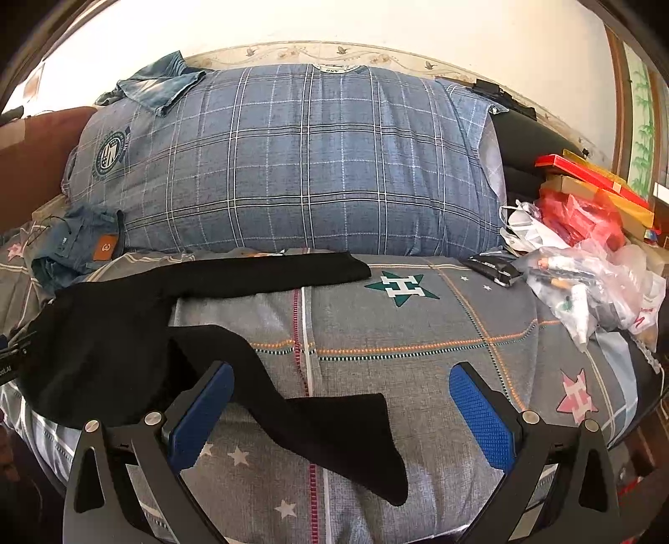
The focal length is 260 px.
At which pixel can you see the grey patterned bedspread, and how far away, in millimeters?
(418, 327), 306 millimeters

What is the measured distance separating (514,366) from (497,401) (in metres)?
0.241

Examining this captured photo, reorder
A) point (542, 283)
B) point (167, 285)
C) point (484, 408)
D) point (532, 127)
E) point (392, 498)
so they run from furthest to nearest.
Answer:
point (532, 127)
point (542, 283)
point (167, 285)
point (392, 498)
point (484, 408)

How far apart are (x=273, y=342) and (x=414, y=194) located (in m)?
0.424

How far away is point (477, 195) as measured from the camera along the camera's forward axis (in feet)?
1.736

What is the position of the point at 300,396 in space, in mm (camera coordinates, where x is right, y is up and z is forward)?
(-37, -98, 217)

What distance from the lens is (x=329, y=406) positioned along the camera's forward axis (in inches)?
7.85

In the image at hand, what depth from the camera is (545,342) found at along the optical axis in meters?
0.280

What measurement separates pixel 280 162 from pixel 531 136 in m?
0.711

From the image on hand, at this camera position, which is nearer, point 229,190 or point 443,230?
point 229,190

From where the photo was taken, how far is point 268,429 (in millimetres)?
171

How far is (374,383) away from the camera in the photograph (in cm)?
23.6

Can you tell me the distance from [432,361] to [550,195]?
546 mm

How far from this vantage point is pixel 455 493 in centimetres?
14.9

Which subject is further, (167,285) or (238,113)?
(238,113)

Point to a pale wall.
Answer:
(334, 25)

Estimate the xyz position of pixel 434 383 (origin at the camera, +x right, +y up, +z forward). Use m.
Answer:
(0.095, -0.097, 0.237)

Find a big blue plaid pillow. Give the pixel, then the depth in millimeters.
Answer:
(284, 167), 479 millimeters

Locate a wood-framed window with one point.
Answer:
[639,121]

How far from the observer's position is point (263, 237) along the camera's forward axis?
52.0 centimetres

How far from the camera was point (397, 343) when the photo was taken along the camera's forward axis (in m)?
0.281

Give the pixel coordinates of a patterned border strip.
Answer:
(317, 52)
